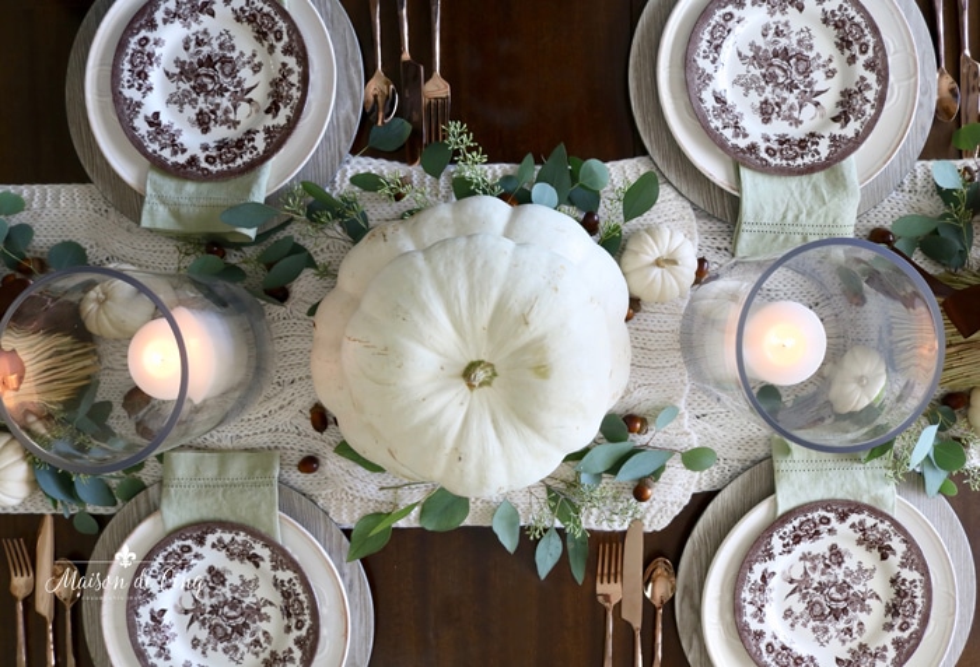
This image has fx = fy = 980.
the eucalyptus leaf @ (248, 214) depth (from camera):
1.062 meters.
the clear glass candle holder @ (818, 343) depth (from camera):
1.013 meters.
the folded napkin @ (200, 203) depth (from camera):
1.091 meters.
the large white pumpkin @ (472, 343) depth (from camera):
0.859 meters.
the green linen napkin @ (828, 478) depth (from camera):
1.111 meters.
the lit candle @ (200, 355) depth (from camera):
1.000 meters.
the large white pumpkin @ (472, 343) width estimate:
0.285 meters.
